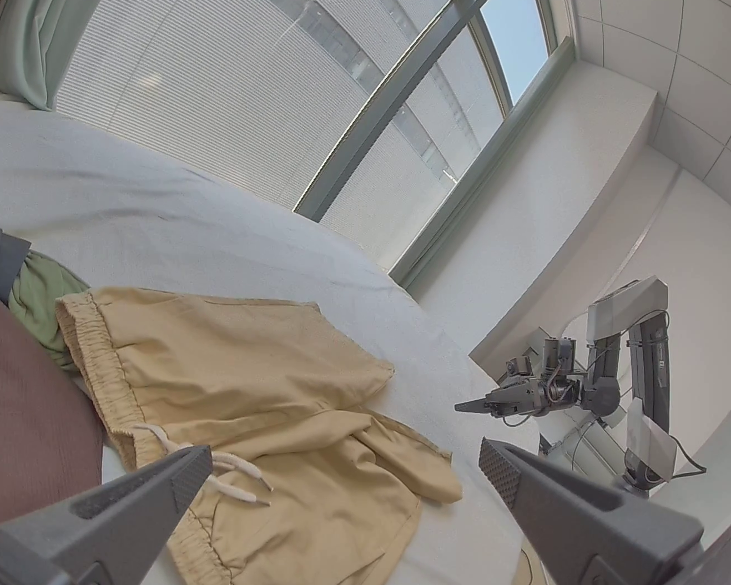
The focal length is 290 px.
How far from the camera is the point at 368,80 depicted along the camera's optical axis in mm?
1325

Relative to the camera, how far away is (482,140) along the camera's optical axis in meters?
2.059

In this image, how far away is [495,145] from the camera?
1.961m

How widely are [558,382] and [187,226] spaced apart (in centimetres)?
75.6

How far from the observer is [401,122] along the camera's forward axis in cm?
152.6

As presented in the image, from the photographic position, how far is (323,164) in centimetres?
150.3

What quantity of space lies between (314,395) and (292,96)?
1357 mm

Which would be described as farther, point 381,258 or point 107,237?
point 381,258

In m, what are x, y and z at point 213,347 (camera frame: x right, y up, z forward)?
(-0.174, -0.063, 0.301)

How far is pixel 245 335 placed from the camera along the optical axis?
35.5 cm

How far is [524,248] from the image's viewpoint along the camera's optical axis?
1958 mm

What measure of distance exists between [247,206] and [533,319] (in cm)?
248.7

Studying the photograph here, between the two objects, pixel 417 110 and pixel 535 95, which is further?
pixel 535 95

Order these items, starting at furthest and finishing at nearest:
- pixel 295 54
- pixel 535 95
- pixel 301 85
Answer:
pixel 535 95
pixel 301 85
pixel 295 54

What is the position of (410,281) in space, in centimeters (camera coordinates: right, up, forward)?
(35.9, 8.8, 229.3)

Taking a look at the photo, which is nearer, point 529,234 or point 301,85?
point 301,85

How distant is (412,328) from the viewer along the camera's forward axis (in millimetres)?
1008

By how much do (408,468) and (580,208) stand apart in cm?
222.5

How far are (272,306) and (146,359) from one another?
295 millimetres

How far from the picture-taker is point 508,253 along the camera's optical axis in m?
2.008

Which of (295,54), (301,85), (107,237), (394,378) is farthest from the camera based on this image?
(301,85)

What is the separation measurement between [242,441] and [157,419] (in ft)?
0.254

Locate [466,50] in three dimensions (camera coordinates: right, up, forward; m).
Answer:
(0.663, 1.521, 1.450)
